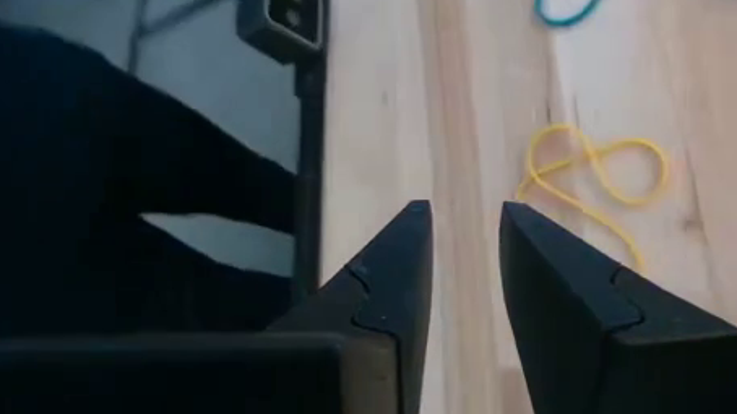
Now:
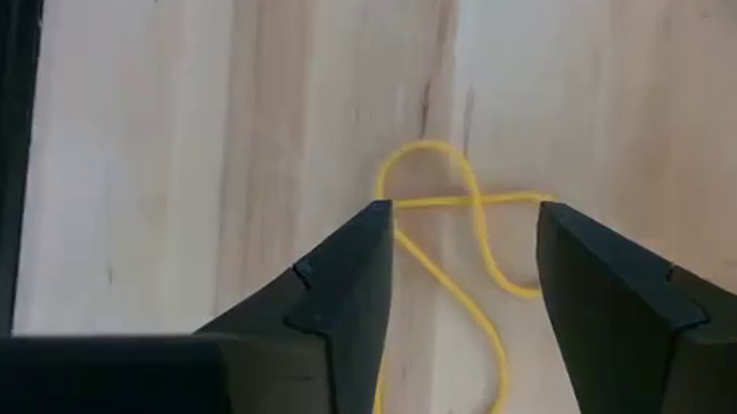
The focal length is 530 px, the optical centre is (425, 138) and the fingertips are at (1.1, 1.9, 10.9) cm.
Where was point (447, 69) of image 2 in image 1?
[556, 86]
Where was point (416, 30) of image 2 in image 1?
[533, 72]
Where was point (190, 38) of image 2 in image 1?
[405, 117]
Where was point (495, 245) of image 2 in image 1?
[612, 179]
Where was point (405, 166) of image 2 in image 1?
[542, 145]
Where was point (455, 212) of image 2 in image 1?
[580, 164]
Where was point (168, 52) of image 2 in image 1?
[394, 129]
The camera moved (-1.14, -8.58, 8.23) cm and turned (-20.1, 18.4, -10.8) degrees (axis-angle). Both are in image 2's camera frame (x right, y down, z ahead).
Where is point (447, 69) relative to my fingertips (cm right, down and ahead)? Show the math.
In image 1: (556, 86)
Lens distortion: small
Corrected for the turn = (556, 86) rotated by (20.1, -18.4, 10.8) degrees = (413, -101)
Shift in y = -101 - 69 = -170 px
Pixels from centre = -101 - 138 = -239 px
Depth = (focal length · move down - pixels from centre · move ahead) / shift = (530 · (-8.58) - (-239) · 8.23) / (-170) = (-4547.4 - (-1966.97)) / (-170) = -2580.43 / (-170) = 15.2 cm
Right of the camera = (x - centre x) · depth / focal length = (447 - 425) · 15.2 / 530 = 0.6 cm
Down from the camera = (y - centre y) · depth / focal length = (69 - 138) · 15.2 / 530 = -2.0 cm
Offset = (right, down, depth) - fingertips = (0.6, -2.0, 15.2) - (1.1, 1.9, 10.9) = (-0.5, -3.9, 4.3) cm
Would the fingertips close on that exact spot? no
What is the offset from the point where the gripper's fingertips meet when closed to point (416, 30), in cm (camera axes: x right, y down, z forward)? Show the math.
In image 1: (533, 72)
Lens distortion: small
Corrected for the turn = (533, 72) rotated by (20.1, -18.4, 10.8) degrees = (393, -124)
Shift in y = -124 - 30 = -154 px
Pixels from centre = -124 - 138 = -262 px
Depth = (focal length · move down - pixels from centre · move ahead) / shift = (530 · (-8.58) - (-262) · 8.23) / (-154) = (-4547.4 - (-2156.26)) / (-154) = -2391.14 / (-154) = 15.5 cm
Right of the camera = (x - centre x) · depth / focal length = (416 - 425) · 15.5 / 530 = -0.3 cm
Down from the camera = (y - centre y) · depth / focal length = (30 - 138) · 15.5 / 530 = -3.2 cm
Offset = (right, down, depth) - fingertips = (-0.3, -3.2, 15.5) - (1.1, 1.9, 10.9) = (-1.4, -5.1, 4.6) cm
Would the fingertips close on that exact spot? no
